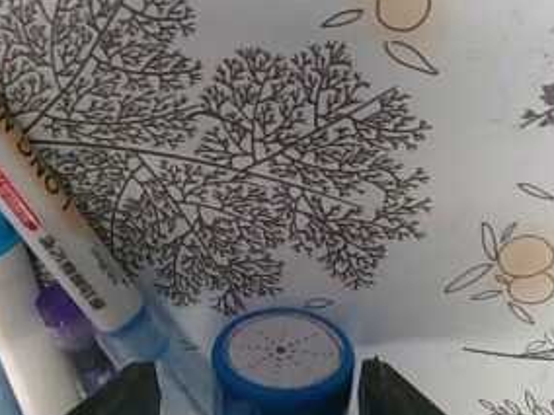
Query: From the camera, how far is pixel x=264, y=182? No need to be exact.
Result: 141mm
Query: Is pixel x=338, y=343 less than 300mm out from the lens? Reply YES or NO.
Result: YES
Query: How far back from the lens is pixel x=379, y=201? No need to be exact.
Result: 140mm
